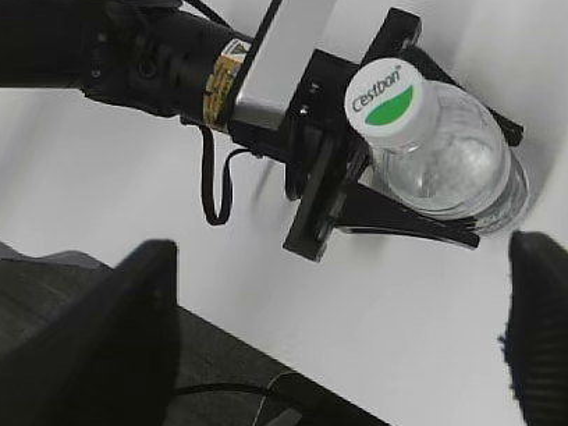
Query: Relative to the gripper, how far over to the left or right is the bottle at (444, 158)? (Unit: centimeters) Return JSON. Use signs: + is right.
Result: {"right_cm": 5}
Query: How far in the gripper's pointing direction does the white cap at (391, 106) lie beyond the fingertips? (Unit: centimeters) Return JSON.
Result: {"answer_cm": 13}
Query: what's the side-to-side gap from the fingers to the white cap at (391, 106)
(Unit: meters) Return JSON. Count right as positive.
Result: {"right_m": 0.02}
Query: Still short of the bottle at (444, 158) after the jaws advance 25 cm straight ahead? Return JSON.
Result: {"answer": false}
